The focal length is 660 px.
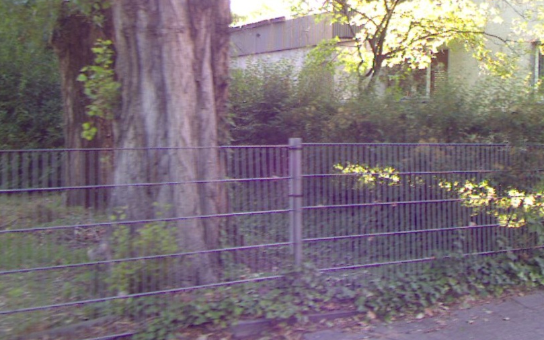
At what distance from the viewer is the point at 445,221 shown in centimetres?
519

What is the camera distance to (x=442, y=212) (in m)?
5.55

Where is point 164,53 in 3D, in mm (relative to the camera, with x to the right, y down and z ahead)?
(-765, -797, 4664)

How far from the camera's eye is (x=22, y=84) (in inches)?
404

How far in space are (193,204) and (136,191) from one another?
472 millimetres

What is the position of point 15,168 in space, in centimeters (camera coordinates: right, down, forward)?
(-394, -4, 1026)

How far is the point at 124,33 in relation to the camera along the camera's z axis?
477 centimetres

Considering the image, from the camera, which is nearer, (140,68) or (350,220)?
(140,68)

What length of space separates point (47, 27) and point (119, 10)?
3.52 meters

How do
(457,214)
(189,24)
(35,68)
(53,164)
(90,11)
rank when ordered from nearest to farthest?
(189,24) → (457,214) → (90,11) → (53,164) → (35,68)

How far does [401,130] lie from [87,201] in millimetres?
4276

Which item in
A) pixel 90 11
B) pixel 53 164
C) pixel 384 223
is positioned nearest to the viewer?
pixel 384 223

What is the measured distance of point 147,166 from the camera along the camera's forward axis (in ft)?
15.8

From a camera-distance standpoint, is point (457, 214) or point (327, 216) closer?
point (457, 214)

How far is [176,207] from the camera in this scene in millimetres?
4762

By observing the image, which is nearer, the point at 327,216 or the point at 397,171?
the point at 397,171

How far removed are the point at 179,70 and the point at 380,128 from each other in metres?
2.11

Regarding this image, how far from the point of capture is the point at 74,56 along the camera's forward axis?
7.89 metres

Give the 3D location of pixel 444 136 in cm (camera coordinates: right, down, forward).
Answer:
(147, -28, 565)

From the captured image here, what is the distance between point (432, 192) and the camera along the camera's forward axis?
233 inches

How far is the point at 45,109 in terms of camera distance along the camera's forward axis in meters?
10.2

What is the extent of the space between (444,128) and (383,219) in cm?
112

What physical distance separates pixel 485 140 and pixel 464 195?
1.82 ft
